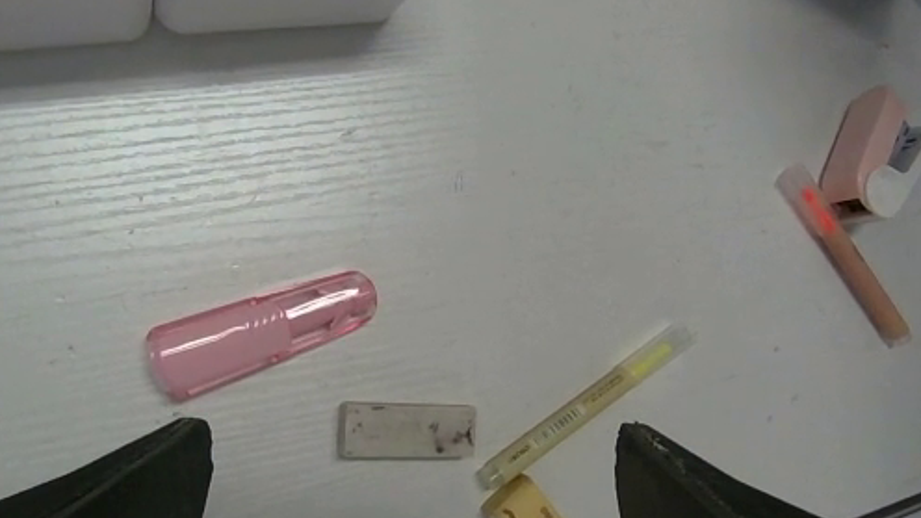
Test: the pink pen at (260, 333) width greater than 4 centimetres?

nope

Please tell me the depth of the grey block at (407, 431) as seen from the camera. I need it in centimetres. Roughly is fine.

It's about 29 centimetres away.

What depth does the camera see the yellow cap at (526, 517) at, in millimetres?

The camera is 304 millimetres from the yellow cap at (526, 517).

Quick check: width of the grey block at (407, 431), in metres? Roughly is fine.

0.02 metres, roughly.

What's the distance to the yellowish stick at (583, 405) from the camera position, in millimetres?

318 millimetres from the camera.

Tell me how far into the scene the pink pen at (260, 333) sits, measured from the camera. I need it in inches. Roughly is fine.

Maybe 10 inches.

